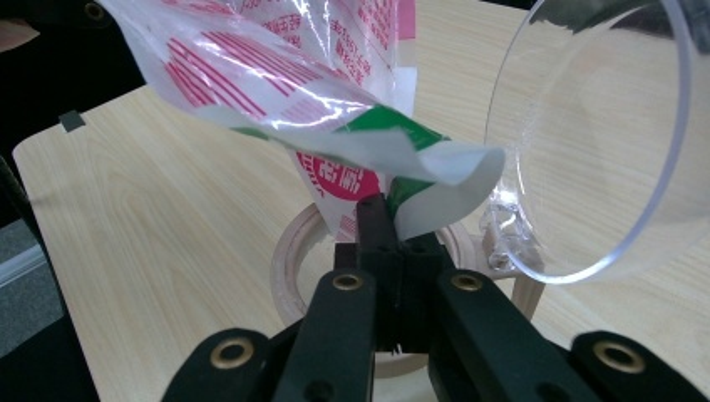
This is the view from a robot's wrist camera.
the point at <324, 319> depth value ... 6.2 centimetres
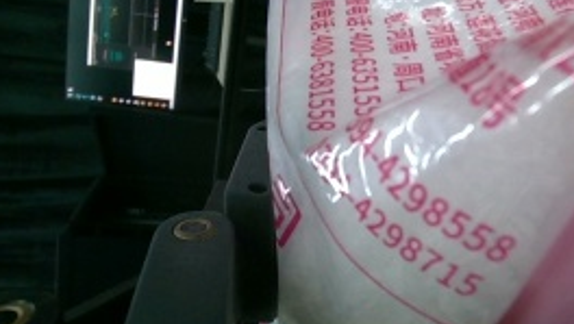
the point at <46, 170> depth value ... 220.0 centimetres
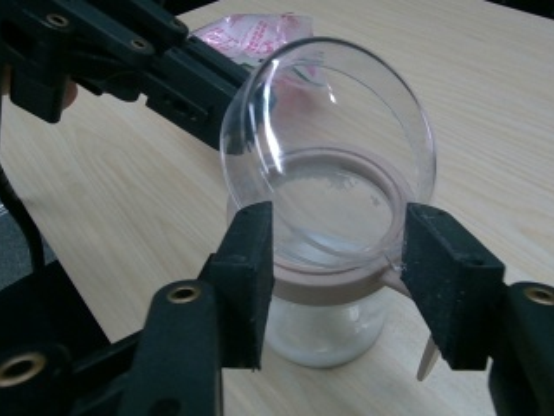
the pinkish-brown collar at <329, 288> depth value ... 13.6 centimetres
